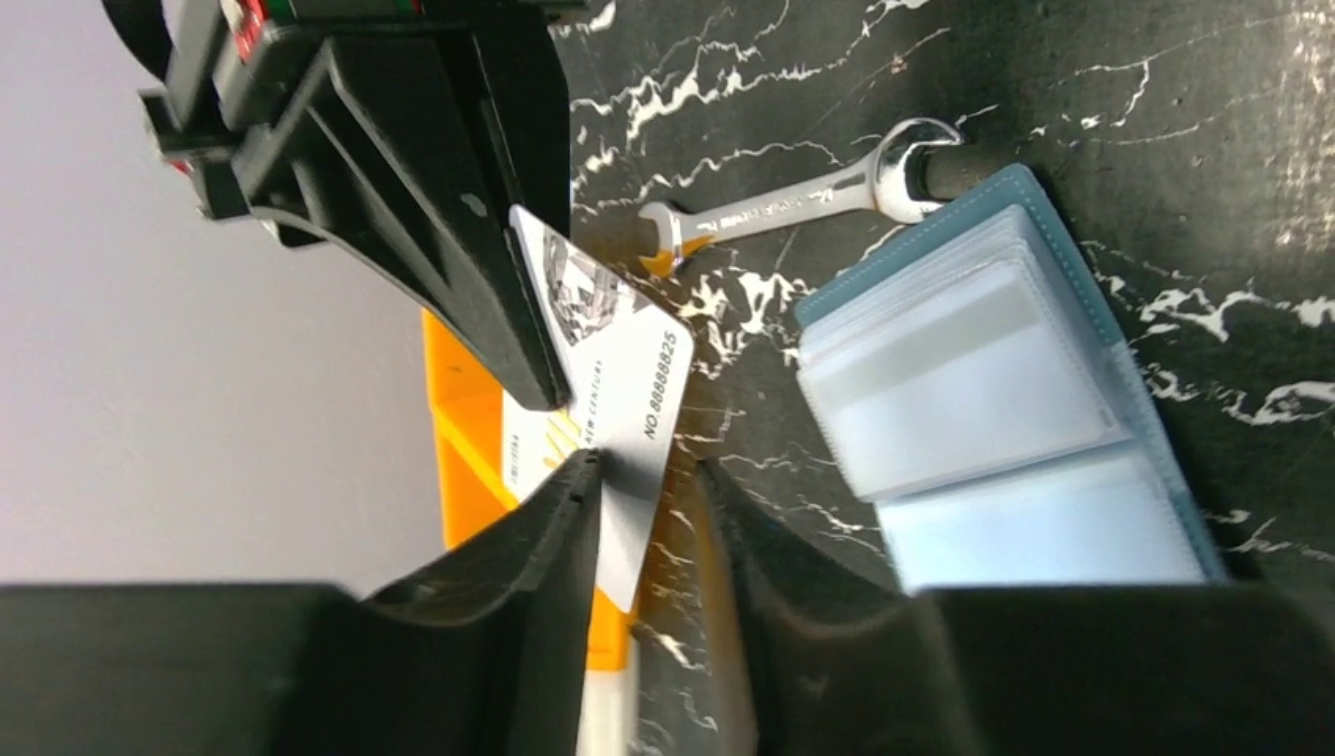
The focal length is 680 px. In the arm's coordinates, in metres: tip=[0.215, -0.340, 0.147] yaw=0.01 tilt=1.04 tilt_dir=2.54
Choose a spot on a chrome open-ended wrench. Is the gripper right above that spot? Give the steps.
Chrome open-ended wrench: pixel (874, 185)
Spot straight below the gripper: (644, 465)
Offset right in the picture ≈ -0.045 m (as if seen from straight overhead; perspective puts the point's pixel right of the landing spot)
Offset up in the picture ≈ 0.051 m
Picture right, in the arm's axes = (cos(yaw), sin(yaw)) = (cos(0.01), sin(0.01)) = (1.000, 0.010)
Picture up, in the arm's axes = (-sin(yaw), cos(yaw)) = (-0.010, 1.000)
Move = offset right * picture right + offset up * picture up = -0.045 * (1.000, 0.010) + 0.051 * (-0.010, 1.000) = (-0.046, 0.051) m
Target = tip + move = (0.215, -0.340) + (-0.046, 0.051) = (0.169, -0.289) m
Distance to move = sqrt((-0.046)^2 + 0.051^2) = 0.069 m
Lined up (within 0.02 m)? 0.069 >= 0.02, so no
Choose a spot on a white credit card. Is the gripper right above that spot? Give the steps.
White credit card: pixel (624, 345)
Spot straight below the gripper: (644, 465)
Offset right in the picture ≈ 0.007 m (as if seen from straight overhead; perspective puts the point's pixel left of the landing spot)
Offset up in the picture ≈ 0.032 m
Picture right, in the arm's axes = (cos(yaw), sin(yaw)) = (cos(0.01), sin(0.01)) = (1.000, 0.010)
Picture up, in the arm's axes = (-sin(yaw), cos(yaw)) = (-0.010, 1.000)
Move = offset right * picture right + offset up * picture up = 0.007 * (1.000, 0.010) + 0.032 * (-0.010, 1.000) = (0.007, 0.032) m
Target = tip + move = (0.215, -0.340) + (0.007, 0.032) = (0.222, -0.308) m
Distance to move = sqrt(0.007^2 + 0.032^2) = 0.033 m
Lined up (within 0.02 m)? 0.033 >= 0.02, so no
